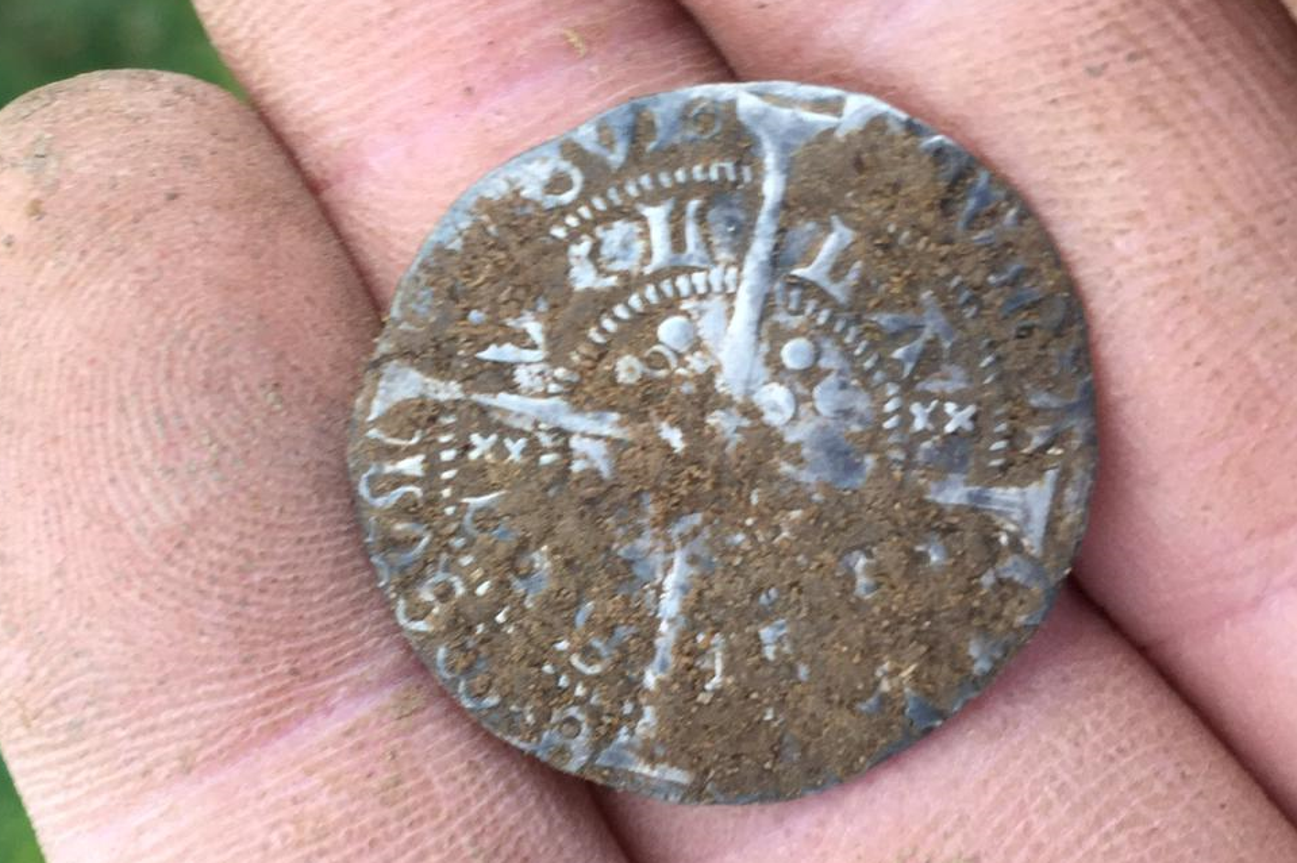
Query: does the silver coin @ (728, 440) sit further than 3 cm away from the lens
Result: Yep.
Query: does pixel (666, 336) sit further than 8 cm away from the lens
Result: Nope.
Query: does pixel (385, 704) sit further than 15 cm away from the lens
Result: Nope.
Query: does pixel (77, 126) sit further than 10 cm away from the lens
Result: Nope.
